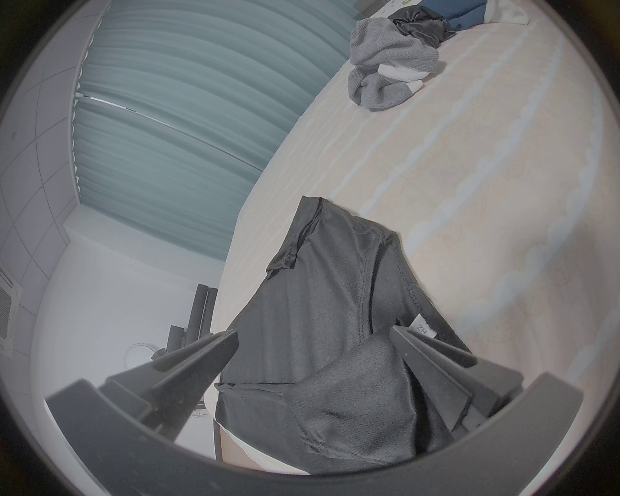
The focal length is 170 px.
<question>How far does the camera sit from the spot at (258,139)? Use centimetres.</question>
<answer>I'd estimate 122.7 cm.</answer>
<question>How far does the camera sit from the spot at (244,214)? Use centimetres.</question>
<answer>I'd estimate 108.2 cm.</answer>
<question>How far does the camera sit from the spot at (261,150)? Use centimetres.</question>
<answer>I'd estimate 130.9 cm.</answer>
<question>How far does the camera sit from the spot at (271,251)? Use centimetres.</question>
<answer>I'd estimate 39.4 cm.</answer>
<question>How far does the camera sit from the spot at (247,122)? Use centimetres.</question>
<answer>I'd estimate 111.0 cm.</answer>
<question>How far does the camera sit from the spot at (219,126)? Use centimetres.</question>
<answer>I'd estimate 110.0 cm.</answer>
